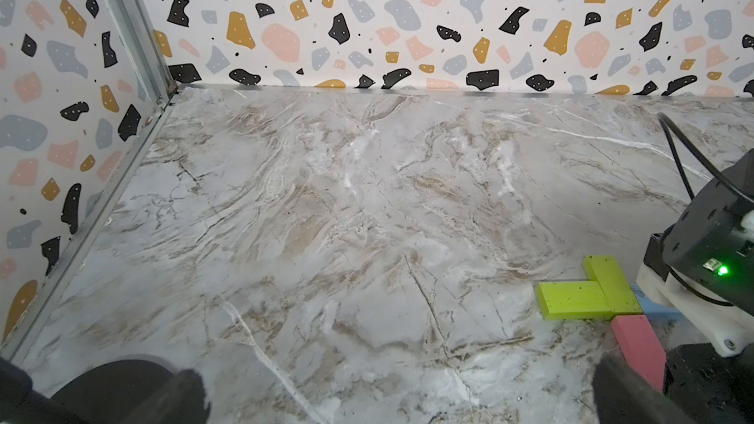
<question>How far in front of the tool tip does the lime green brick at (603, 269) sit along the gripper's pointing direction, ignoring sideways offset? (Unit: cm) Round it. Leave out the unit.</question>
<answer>23</answer>
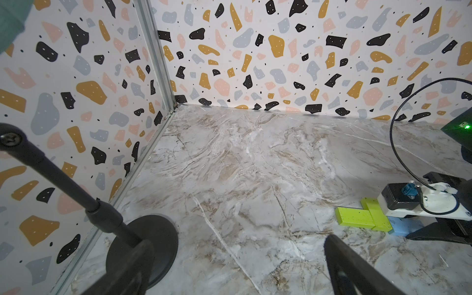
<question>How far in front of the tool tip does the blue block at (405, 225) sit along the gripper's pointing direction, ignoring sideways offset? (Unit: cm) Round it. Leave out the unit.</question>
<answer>15</answer>
